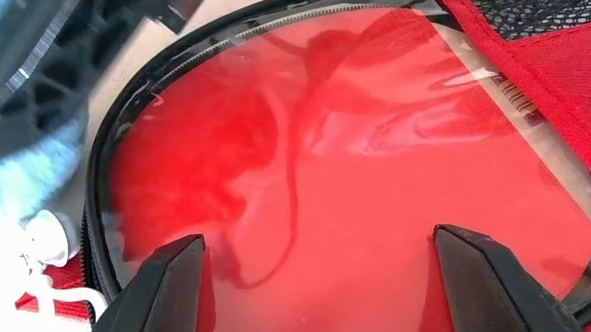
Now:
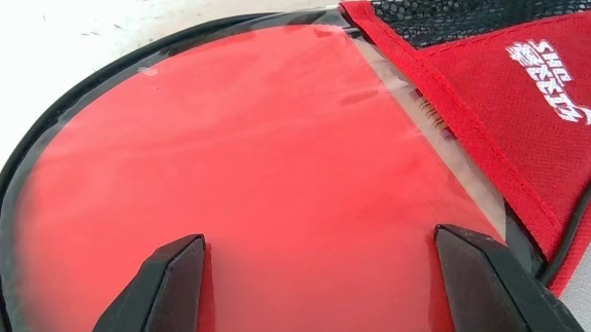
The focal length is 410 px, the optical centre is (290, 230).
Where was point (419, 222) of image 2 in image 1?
[502, 208]
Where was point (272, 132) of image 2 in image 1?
[351, 113]
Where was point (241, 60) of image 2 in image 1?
[320, 42]
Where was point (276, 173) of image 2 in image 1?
[356, 154]
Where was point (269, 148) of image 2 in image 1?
[349, 129]
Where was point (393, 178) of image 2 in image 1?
[475, 163]
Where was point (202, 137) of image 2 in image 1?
[282, 116]
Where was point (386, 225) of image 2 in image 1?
[468, 209]
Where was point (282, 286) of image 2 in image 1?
[364, 263]
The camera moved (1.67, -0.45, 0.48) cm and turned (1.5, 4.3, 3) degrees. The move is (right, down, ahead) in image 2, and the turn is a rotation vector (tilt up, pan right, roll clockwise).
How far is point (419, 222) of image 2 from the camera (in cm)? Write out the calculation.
Same point in image 1: (502, 208)
Lens distortion: small
With the camera's turn undone = (502, 208) rotated by (-1.5, -4.3, -3) degrees = (463, 209)
Parallax in x = 463 - 419 = 44 px
Pixels from centre = 463 - 290 = 173 px
Depth = (focal length * move right - pixels from centre * move ahead) / parallax = (410 * 1.67 - 173 * 0.48) / 44 = (684.7 - 83.04) / 44 = 601.66 / 44 = 13.7 cm
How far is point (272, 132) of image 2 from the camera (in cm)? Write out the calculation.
Same point in image 1: (351, 113)
Lens distortion: small
With the camera's turn undone = (351, 113) rotated by (-1.5, -4.3, -3) degrees = (314, 123)
Parallax in x = 314 - 272 = 42 px
Pixels from centre = 314 - 290 = 24 px
Depth = (focal length * move right - pixels from centre * move ahead) / parallax = (410 * 1.67 - 24 * 0.48) / 42 = (684.7 - 11.52) / 42 = 673.18 / 42 = 16.0 cm
